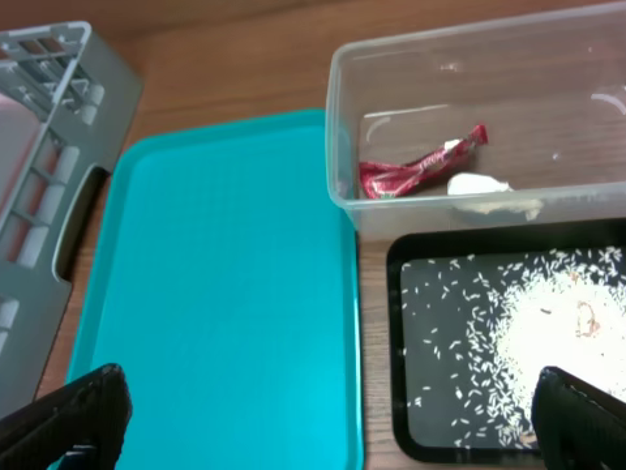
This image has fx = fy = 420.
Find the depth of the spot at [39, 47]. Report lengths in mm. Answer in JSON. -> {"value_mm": 595}
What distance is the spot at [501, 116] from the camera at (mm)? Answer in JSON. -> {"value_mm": 457}
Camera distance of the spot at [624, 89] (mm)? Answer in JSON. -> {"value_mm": 429}
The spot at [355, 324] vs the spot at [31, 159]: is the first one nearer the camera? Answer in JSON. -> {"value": true}
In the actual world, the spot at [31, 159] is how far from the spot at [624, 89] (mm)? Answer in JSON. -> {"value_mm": 637}
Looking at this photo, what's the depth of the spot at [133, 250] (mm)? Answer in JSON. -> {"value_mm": 505}
